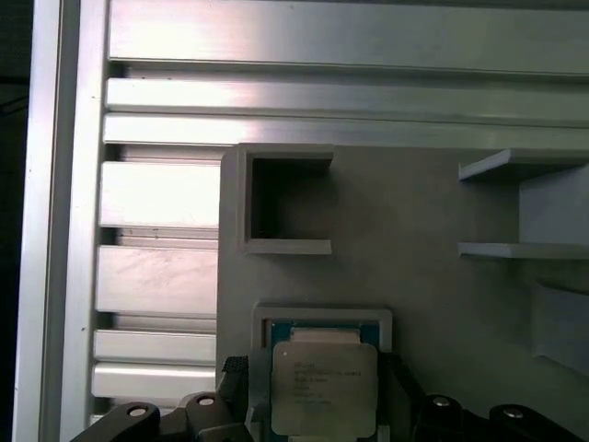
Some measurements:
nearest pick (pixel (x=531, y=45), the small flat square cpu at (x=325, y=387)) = the small flat square cpu at (x=325, y=387)
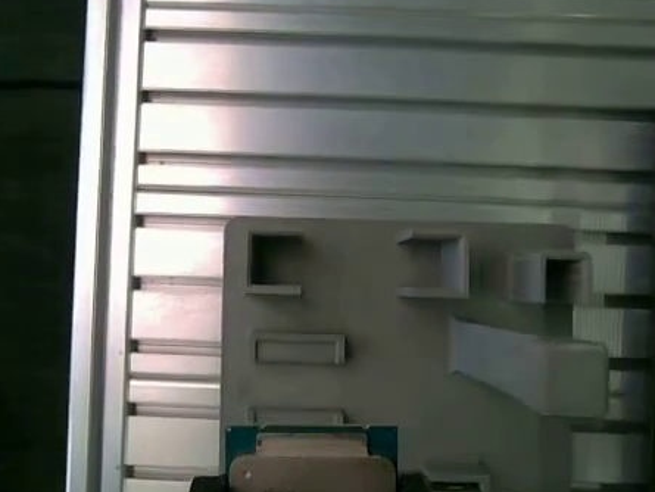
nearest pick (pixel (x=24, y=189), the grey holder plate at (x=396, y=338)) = the grey holder plate at (x=396, y=338)
